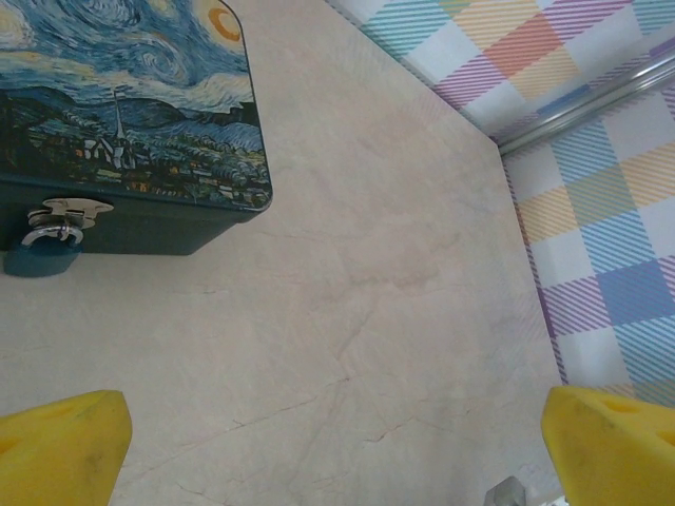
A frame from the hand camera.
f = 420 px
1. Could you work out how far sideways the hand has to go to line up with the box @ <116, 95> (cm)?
left by 8.6 cm
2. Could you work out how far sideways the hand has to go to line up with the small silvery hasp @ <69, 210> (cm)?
left by 9.9 cm
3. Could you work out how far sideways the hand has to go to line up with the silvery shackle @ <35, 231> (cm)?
left by 11.7 cm
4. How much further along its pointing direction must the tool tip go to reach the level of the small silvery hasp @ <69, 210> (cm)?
7.8 cm
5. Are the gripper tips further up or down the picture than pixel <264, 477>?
up
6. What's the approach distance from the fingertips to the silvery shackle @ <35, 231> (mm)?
80 mm
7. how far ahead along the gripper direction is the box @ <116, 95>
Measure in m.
0.108 m
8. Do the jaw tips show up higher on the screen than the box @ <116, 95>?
no
